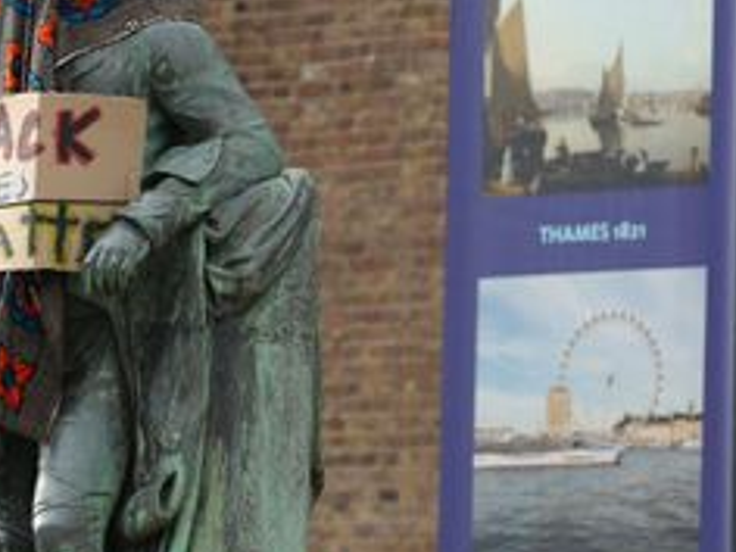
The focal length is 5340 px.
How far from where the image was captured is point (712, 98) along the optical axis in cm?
1706

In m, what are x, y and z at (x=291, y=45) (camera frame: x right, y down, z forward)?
(-0.33, -1.01, 23.26)

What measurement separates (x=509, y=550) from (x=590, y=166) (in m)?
1.29

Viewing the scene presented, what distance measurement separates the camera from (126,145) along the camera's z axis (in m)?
11.8

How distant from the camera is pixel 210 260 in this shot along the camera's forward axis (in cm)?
1186

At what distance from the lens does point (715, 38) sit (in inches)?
672

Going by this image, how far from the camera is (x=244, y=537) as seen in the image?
11.8 m

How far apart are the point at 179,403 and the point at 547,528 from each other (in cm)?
566

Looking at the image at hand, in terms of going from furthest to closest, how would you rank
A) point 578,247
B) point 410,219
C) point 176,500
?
point 410,219, point 578,247, point 176,500

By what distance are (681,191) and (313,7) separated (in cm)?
634

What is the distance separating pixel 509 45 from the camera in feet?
57.8

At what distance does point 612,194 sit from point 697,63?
50 cm

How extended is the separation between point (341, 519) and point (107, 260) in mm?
11298

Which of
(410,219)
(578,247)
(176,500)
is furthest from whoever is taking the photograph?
(410,219)

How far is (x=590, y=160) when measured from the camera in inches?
677

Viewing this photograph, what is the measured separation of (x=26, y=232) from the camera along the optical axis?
38.7 ft

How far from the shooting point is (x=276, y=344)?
469 inches

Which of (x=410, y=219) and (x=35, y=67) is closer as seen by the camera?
(x=35, y=67)

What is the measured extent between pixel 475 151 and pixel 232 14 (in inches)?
239

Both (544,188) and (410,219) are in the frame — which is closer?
(544,188)

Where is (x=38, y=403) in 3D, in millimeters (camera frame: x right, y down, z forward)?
(-724, 282, 11737)

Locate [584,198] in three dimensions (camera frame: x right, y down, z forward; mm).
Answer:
(700, -252, 17272)
